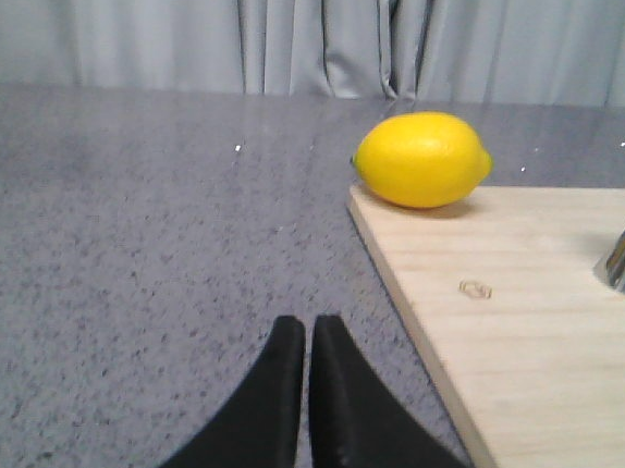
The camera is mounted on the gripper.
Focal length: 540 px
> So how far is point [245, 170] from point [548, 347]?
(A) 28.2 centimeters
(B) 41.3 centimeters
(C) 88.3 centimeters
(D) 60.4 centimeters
(A) 28.2 centimeters
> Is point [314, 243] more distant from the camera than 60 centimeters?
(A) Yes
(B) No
(B) No
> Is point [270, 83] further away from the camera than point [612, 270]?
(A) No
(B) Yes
(B) Yes
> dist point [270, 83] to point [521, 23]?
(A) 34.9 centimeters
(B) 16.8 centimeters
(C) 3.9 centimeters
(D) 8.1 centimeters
(A) 34.9 centimeters
